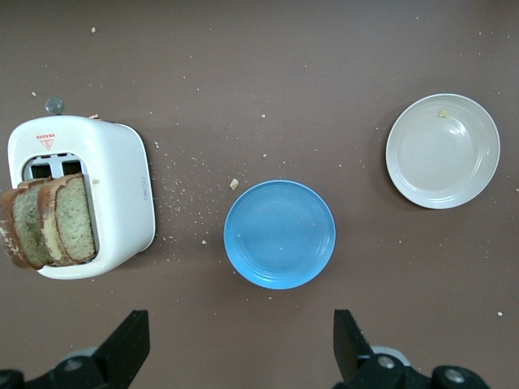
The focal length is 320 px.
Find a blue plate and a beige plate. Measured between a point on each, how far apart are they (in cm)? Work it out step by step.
Blue plate: at (280, 232), depth: about 57.5 cm
Beige plate: at (443, 151), depth: about 54.5 cm
Offset across the image: about 31.9 cm
Depth offset = 57.5 - 54.5 = 3.0 cm
Total distance = sqrt(offset across the image^2 + depth offset^2) = sqrt(31.9^2 + 3.0^2) = 32.0 cm
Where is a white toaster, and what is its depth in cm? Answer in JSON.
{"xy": [122, 186], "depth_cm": 44.7}
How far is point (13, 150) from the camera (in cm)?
40.5
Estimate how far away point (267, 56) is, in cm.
54.5
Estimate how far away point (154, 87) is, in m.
0.552
